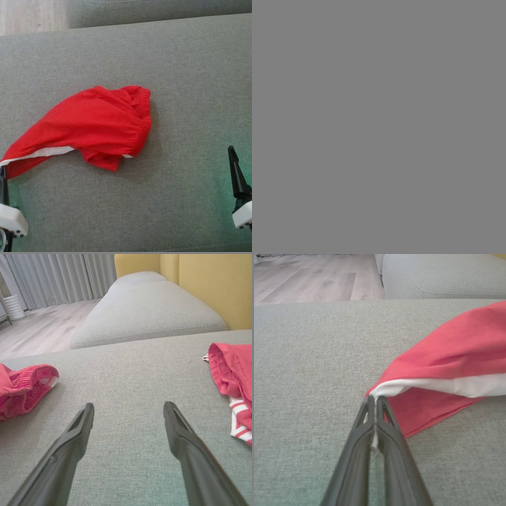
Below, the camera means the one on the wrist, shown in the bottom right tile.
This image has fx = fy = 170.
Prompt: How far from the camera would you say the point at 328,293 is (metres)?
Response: ~1.472 m.

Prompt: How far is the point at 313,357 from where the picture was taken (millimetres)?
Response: ~185 mm.

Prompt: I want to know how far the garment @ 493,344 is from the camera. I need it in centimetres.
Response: ~12.2 cm.

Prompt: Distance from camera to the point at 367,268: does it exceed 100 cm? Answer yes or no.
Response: Yes.

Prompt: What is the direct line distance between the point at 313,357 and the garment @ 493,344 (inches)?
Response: ~6.5 in.

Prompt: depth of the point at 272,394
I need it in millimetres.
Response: ~149 mm.

